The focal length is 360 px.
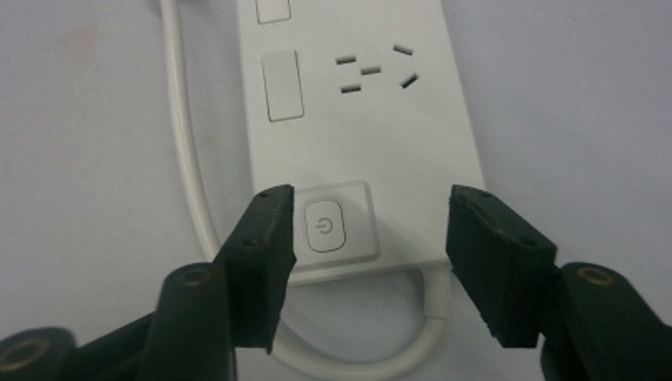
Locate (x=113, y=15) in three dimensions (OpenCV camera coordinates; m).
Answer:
(-0.115, -0.090, 0.187)

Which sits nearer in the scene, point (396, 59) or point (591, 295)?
point (591, 295)

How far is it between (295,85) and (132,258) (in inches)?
4.11

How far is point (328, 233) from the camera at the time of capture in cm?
12.9

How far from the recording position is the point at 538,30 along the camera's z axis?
0.169m

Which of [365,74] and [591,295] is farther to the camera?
[365,74]

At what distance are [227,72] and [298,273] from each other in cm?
10.6

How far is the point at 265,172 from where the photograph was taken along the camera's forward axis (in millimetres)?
138

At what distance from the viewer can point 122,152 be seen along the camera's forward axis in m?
0.170

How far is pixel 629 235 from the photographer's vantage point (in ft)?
0.484

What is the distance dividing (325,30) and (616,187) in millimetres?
139

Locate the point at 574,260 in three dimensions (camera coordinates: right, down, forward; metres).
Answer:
(0.098, 0.029, 0.147)

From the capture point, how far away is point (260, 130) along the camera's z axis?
0.464 ft

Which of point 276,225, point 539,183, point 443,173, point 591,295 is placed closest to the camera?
point 591,295

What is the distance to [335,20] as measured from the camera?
14.9 centimetres

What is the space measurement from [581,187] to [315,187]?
0.374ft

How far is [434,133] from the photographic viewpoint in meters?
0.136

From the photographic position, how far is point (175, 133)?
0.139 m

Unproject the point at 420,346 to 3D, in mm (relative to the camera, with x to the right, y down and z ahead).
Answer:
(32, 59, 136)

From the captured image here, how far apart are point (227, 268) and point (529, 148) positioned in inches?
5.59

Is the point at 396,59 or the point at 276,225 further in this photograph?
the point at 396,59

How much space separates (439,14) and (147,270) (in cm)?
16.5

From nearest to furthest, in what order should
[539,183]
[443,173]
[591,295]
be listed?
[591,295], [443,173], [539,183]
